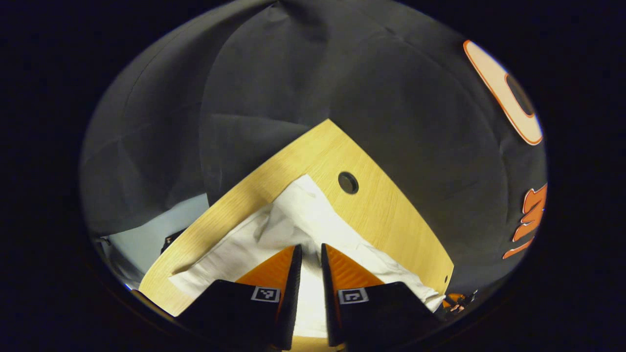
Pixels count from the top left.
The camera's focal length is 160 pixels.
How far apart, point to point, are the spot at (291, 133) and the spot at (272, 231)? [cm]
34.8 cm
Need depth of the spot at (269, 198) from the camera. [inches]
9.0 in
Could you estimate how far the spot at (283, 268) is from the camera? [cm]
9.2 cm
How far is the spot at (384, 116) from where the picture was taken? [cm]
29.5 cm
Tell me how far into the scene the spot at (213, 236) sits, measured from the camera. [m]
0.158 m
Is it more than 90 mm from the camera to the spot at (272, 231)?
yep
